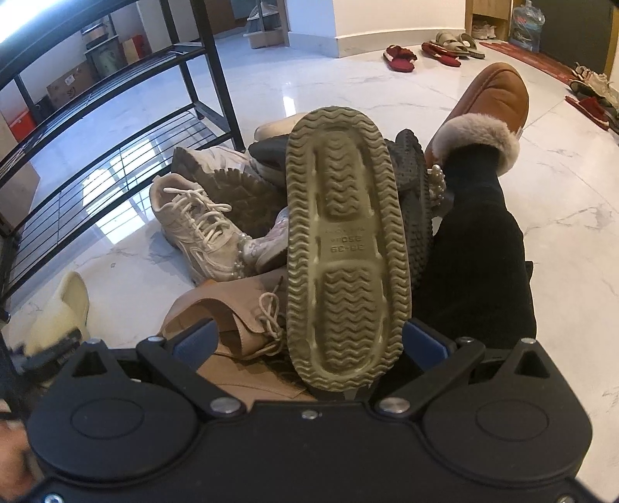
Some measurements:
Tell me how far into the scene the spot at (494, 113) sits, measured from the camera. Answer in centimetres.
Around 34.4cm

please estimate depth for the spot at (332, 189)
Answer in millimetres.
Around 234mm

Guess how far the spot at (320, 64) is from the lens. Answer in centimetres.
Around 96.2cm

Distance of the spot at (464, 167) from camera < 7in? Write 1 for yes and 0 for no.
0

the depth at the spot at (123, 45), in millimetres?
Around 1796mm

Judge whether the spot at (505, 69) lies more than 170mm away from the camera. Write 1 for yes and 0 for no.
1

